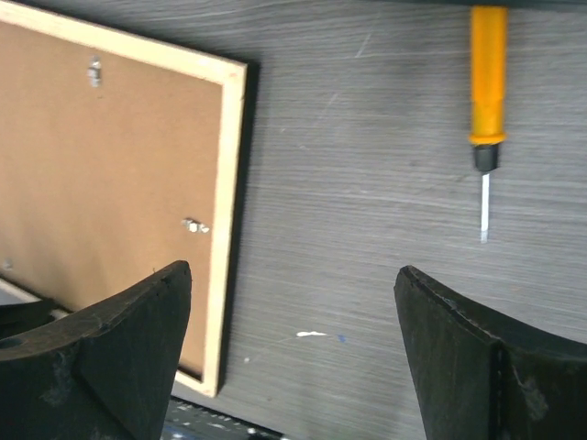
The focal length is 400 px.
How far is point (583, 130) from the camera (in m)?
0.206
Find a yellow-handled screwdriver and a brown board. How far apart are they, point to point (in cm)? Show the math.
Yellow-handled screwdriver: at (492, 77), depth: about 20.0 cm
Brown board: at (71, 165), depth: about 35.7 cm
Gap across the image: about 30.5 cm
Depth gap = 35.7 - 20.0 = 15.7 cm
Total distance = sqrt(gap across the image^2 + depth gap^2) = sqrt(30.5^2 + 15.7^2) = 34.3 cm
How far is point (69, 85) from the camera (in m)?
0.317
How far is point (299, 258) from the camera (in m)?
0.315
